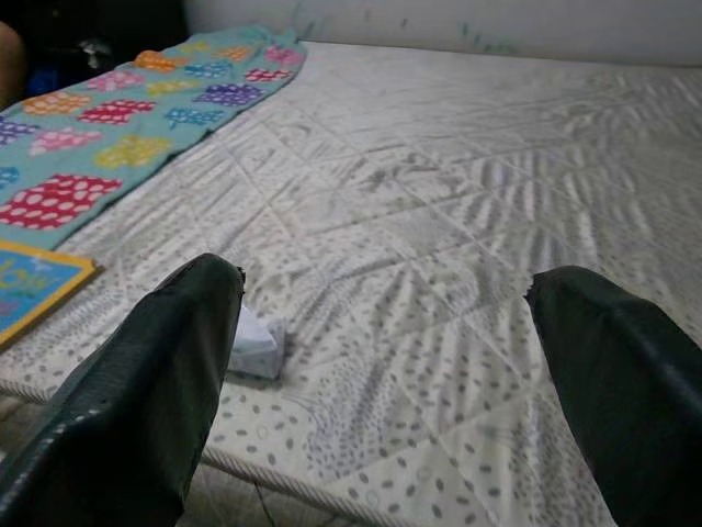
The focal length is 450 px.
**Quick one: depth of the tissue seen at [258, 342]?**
37.5 cm

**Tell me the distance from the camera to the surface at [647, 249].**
55.3 cm

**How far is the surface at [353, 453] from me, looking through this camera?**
33.9 cm

